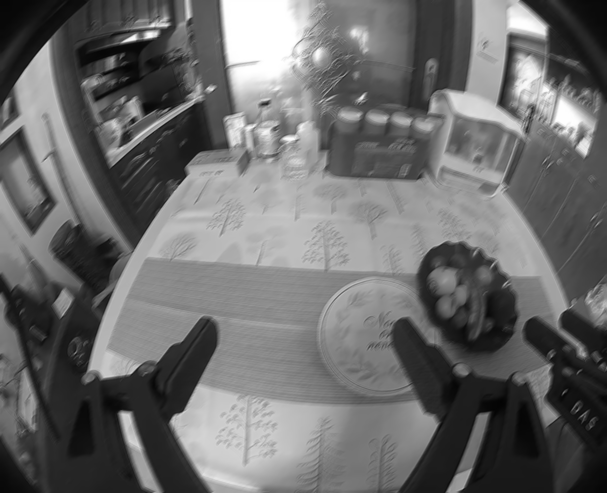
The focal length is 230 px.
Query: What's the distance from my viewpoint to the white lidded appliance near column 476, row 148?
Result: 48.2 centimeters
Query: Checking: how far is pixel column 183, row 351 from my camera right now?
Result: 8.0 centimeters
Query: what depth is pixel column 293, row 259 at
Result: 44.0 centimeters
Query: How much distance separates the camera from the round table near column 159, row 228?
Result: 51.5 centimeters
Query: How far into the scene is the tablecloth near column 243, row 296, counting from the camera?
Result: 39.2 centimeters
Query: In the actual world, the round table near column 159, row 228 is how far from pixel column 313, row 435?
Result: 56.0 centimeters
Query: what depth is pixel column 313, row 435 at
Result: 24.7 centimeters
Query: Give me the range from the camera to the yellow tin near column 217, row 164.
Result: 61.6 centimeters
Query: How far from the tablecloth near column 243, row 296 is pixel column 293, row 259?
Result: 11.6 centimeters
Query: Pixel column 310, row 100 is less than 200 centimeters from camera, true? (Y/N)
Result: Y
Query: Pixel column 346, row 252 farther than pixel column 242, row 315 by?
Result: 7.9 centimeters
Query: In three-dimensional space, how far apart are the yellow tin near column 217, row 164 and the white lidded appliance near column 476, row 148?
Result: 76.8 centimeters
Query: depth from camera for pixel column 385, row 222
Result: 50.2 centimeters
